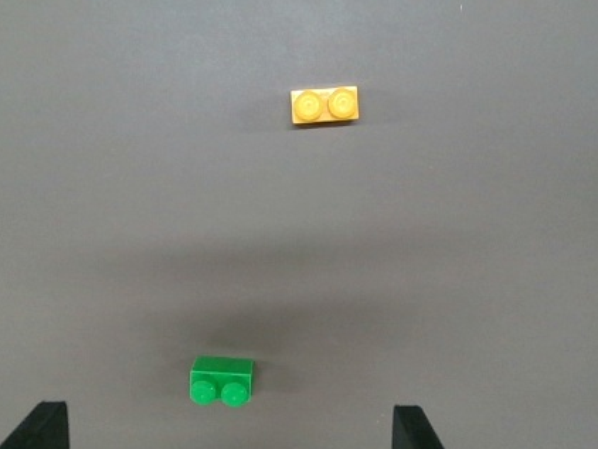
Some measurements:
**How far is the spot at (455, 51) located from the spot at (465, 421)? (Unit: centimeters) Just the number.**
39.8

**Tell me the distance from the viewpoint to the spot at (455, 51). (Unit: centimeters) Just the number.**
54.8

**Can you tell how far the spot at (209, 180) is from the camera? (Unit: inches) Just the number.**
22.2

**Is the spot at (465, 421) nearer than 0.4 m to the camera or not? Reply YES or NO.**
NO

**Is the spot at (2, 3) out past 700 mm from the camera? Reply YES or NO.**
NO

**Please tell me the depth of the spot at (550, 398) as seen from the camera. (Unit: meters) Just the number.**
0.622

